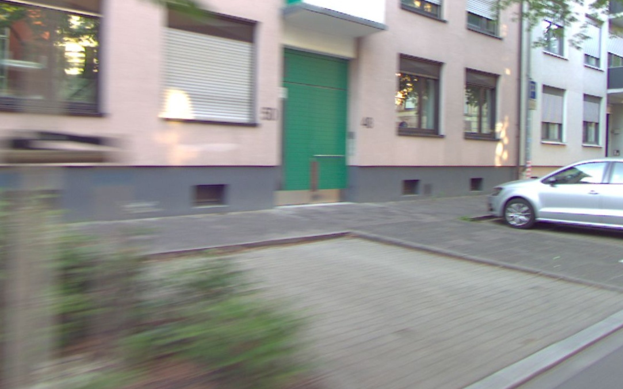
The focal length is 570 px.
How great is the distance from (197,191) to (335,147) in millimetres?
3950

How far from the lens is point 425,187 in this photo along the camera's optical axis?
15.2 meters

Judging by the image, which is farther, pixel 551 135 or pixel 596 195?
pixel 551 135

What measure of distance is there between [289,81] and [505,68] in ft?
29.1

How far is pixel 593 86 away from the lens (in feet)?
75.8

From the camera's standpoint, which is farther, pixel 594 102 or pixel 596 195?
pixel 594 102

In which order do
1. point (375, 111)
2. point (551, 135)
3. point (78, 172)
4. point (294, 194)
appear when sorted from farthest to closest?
point (551, 135) → point (375, 111) → point (294, 194) → point (78, 172)

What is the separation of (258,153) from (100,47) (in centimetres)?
361

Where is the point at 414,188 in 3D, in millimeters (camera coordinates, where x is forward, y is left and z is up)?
(15211, -2632, 170)

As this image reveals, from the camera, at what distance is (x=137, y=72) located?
8953 mm

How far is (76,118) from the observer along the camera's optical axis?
8.23 metres

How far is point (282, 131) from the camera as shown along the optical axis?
11.8 metres

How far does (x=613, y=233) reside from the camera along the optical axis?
11.1m

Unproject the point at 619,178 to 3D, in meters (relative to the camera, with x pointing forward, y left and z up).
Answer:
(10.66, -5.36, 0.29)

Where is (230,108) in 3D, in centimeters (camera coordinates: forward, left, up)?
(1058, 154, 155)

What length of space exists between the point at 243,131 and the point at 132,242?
396cm

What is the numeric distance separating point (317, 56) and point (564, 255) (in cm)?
643

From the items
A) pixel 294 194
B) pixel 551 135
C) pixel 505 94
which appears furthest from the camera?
pixel 551 135

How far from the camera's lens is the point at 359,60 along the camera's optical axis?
13.1 m

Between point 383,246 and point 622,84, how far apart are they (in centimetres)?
2007

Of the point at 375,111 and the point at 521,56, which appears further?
the point at 521,56

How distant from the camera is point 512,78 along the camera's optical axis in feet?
59.8

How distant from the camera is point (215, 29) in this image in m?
10.1
